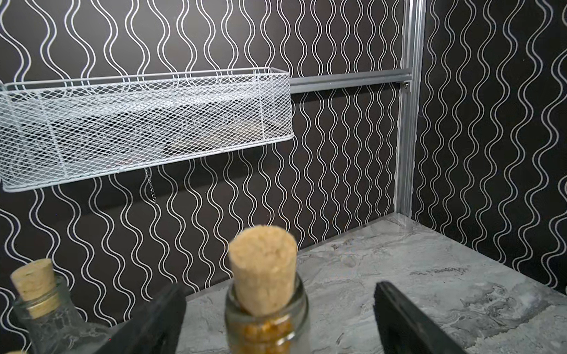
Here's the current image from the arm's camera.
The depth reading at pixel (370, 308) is 44.7 centimeters.
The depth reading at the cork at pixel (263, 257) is 6.9 centimeters.
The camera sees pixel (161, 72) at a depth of 41.6 centimeters.
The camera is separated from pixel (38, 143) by 26.5 centimeters.
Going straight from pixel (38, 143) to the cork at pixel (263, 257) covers 34.8 centimeters.
